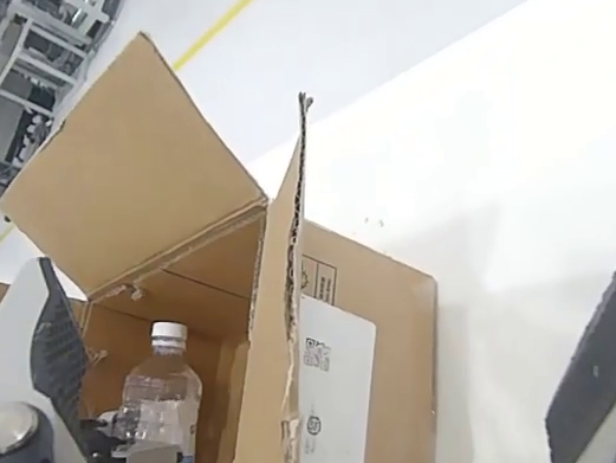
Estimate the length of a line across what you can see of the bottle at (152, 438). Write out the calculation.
Actual size ≈ 6.9 cm
Edges: (113, 434), (194, 443)
Apparent size = √((194 - 113)² + (443 - 434)²) = 81 px
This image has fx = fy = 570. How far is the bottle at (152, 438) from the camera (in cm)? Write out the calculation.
Distance = focal length × actual size / apparent size = 570 × 6.9 / 81 = 48.6 cm
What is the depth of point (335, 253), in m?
0.36
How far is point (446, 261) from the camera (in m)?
0.44
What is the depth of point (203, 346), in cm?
60.1
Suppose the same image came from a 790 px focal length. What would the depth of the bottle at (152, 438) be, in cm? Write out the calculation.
Distance = focal length × actual size / apparent size = 790 × 6.9 / 81 = 67.3 cm
